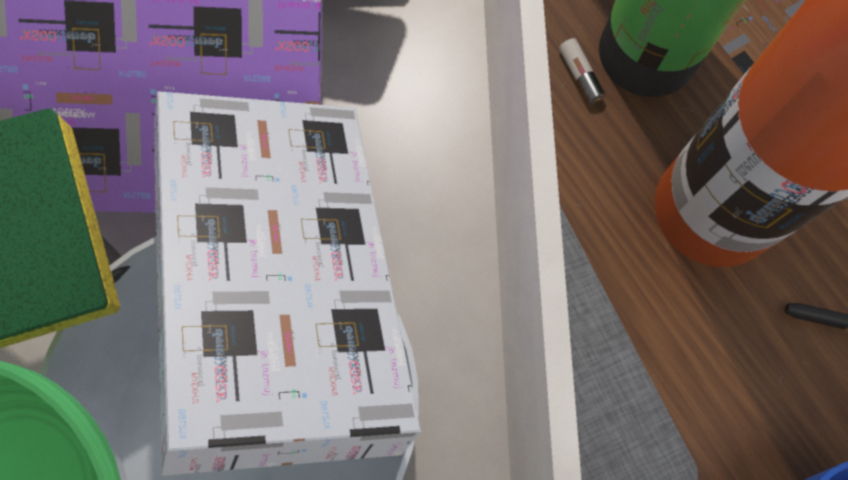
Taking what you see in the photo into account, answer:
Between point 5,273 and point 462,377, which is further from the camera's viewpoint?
point 462,377

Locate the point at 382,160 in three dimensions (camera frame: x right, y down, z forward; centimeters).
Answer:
(-3.0, -5.8, 58.3)

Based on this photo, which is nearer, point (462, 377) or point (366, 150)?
point (462, 377)

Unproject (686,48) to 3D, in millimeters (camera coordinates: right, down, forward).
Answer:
(175, -127, 536)

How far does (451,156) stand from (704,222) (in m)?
0.181

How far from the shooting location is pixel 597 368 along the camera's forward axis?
54.5cm

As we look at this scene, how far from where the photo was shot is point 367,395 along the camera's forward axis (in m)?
0.364

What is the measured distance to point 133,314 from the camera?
496 millimetres

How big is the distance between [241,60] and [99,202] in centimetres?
12.5

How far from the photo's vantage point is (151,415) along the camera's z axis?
1.724ft

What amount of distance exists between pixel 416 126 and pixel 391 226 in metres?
0.079

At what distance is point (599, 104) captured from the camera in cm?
60.2

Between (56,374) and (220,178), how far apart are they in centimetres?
14.3

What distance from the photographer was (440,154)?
58.5cm

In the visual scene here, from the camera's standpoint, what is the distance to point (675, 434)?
0.533 meters

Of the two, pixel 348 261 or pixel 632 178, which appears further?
pixel 632 178

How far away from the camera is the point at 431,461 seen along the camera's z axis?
20.61 inches

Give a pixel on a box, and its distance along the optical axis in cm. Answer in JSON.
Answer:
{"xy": [272, 290], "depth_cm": 37.9}
